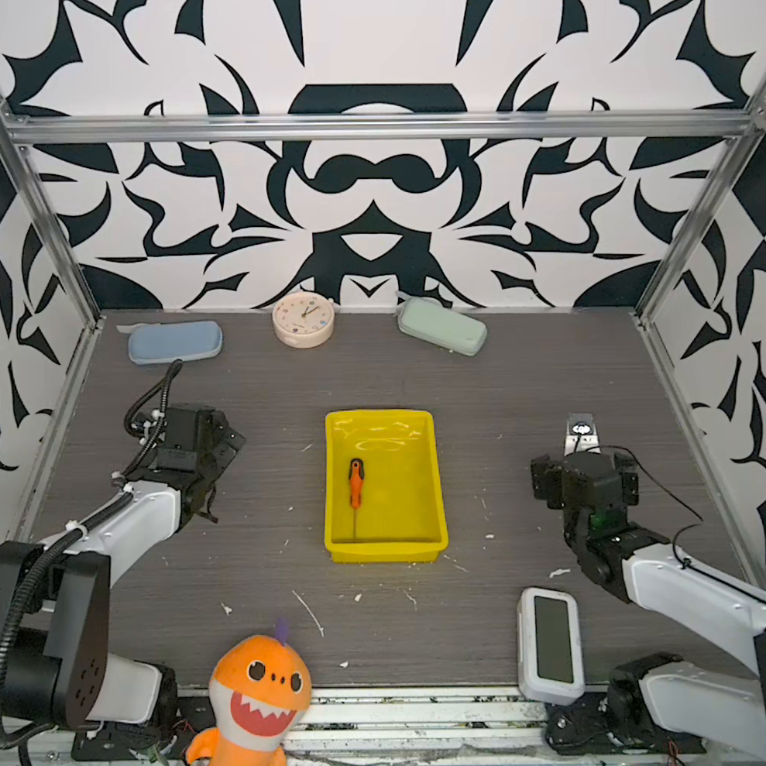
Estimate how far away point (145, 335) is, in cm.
115.8
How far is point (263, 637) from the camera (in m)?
0.762
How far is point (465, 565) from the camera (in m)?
0.892
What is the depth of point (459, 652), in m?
0.816
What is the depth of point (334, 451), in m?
0.943
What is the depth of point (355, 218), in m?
1.119
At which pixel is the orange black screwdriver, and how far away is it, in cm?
(358, 465), 97.5 cm
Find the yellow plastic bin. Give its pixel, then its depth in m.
(400, 520), 0.936 m
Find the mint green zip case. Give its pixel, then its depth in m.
(451, 328), 1.183 m
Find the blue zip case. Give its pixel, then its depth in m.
(174, 340), 1.151 m
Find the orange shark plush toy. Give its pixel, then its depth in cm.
(259, 685), 71.0 cm
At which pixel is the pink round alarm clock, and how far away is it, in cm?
(302, 320), 118.9 cm
